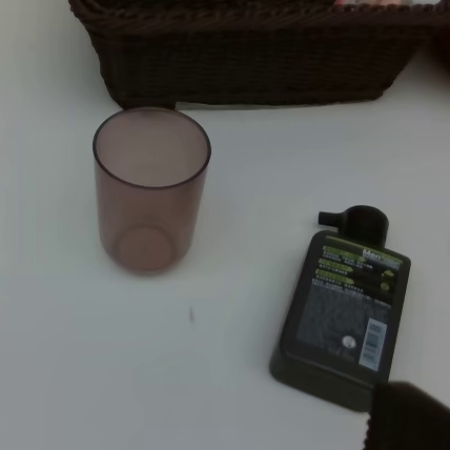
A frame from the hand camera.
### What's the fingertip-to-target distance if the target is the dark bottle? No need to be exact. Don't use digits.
two hundred seventy millimetres

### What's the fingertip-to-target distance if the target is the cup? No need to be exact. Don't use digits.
three hundred five millimetres

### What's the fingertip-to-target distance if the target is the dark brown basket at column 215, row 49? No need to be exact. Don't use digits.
three hundred ninety-three millimetres

